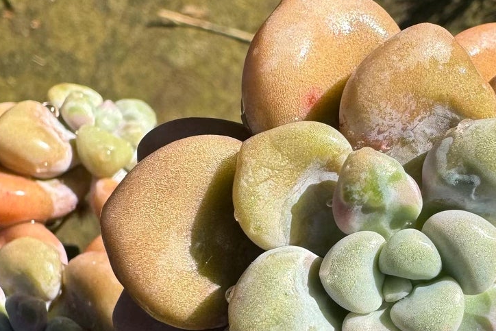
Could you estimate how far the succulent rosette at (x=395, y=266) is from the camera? ~20.2 centimetres
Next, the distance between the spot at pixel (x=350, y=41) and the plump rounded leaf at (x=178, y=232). ~4.5 centimetres
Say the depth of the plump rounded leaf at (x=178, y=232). ~20.8 centimetres
